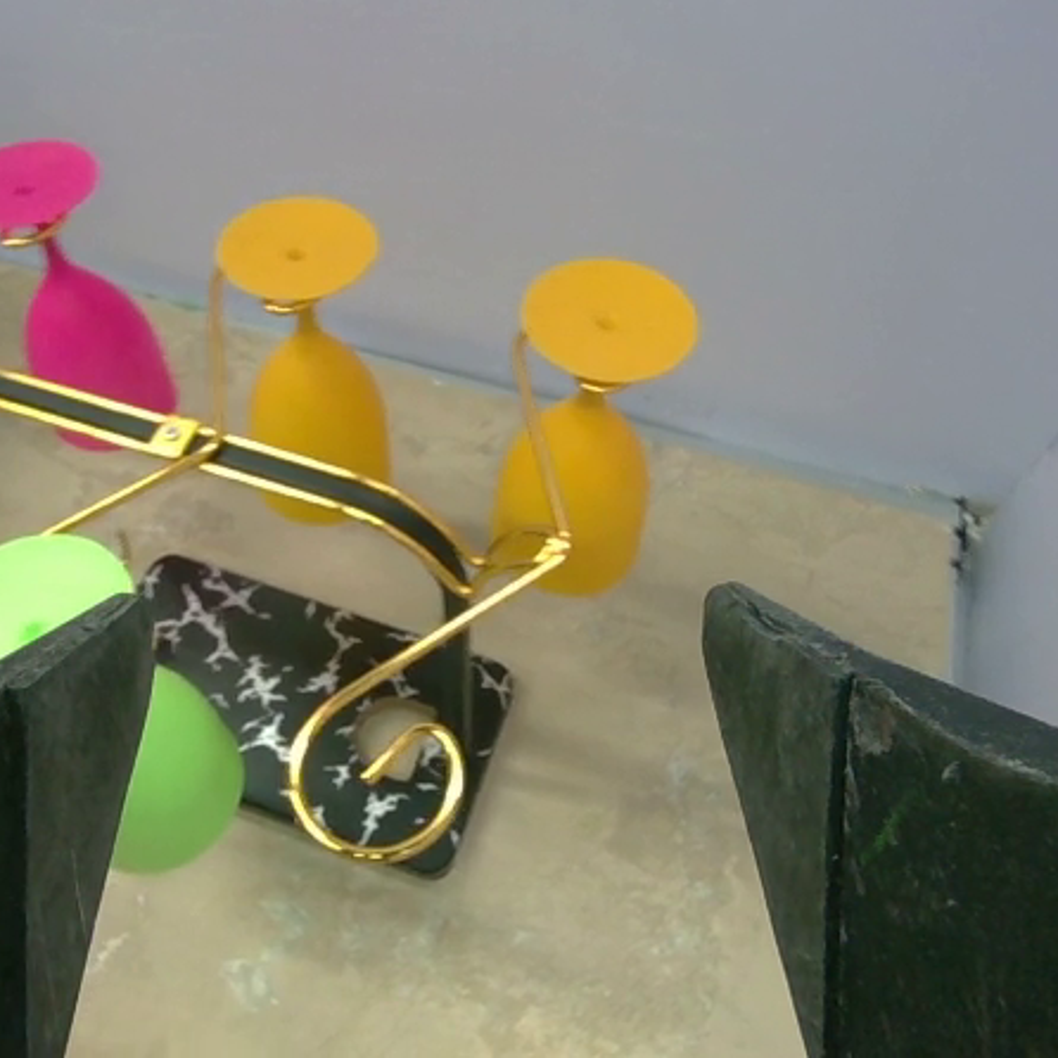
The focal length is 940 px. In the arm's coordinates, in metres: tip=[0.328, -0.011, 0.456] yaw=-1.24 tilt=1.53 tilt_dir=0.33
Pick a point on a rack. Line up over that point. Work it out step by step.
Rack: pixel (300, 487)
Spot straight below the gripper: (445, 1009)
Error right in the image ~ -0.052 m
Error up in the image ~ 0.144 m
Image right, in the arm's axes = (cos(yaw), sin(yaw)) = (cos(-1.24), sin(-1.24)) = (0.325, -0.946)
Image up, in the arm's axes = (-sin(yaw), cos(yaw)) = (0.946, 0.325)
Move = error right * image right + error up * image up = -0.052 * (0.325, -0.946) + 0.144 * (0.946, 0.325) = (0.119, 0.096) m
Goal = tip + move = (0.328, -0.011) + (0.119, 0.096) = (0.447, 0.085) m
Length of the move = sqrt(0.119**2 + 0.096**2) = 0.153 m
Already lined up (within 0.02 m)? 0.153 >= 0.02, so no
